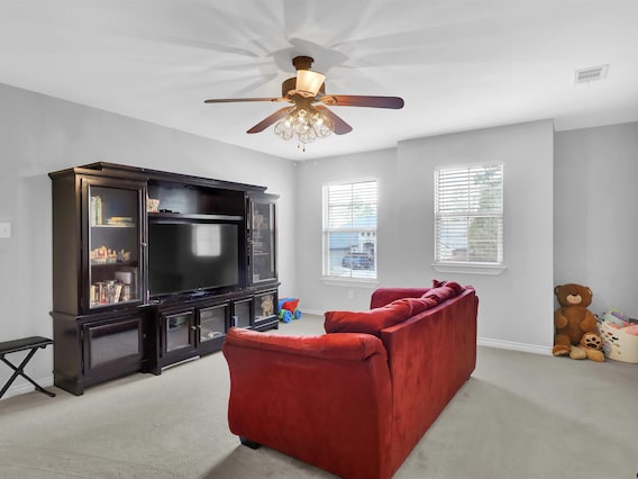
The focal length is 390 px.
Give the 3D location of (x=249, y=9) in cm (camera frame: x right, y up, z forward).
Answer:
(-39, 130, 221)

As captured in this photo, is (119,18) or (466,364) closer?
(119,18)

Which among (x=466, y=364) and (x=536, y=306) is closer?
(x=466, y=364)

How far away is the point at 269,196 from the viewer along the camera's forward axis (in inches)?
212

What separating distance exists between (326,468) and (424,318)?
40.1 inches

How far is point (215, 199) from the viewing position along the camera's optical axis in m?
5.06

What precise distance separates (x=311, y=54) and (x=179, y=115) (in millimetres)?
1947

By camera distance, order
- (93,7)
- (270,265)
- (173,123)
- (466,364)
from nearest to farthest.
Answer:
(93,7) → (466,364) → (173,123) → (270,265)

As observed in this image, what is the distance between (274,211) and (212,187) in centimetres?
118

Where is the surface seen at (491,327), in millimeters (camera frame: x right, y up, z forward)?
(2072, -1060, 4728)

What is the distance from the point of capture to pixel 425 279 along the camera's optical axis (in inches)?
203

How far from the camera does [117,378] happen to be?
362 cm

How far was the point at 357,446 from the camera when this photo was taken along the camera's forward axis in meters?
1.97

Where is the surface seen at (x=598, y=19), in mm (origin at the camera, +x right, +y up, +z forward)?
(1669, 1313, 2360)

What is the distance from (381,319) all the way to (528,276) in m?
3.10

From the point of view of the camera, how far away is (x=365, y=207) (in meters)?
6.07

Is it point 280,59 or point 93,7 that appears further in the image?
point 280,59

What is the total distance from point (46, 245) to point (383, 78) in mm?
3292

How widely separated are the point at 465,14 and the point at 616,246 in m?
3.65

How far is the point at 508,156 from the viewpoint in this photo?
4.58m

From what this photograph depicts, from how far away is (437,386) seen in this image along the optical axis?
2.72 meters

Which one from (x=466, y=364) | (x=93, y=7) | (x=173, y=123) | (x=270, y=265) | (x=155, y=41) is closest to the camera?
(x=93, y=7)

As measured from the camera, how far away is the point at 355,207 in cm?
618
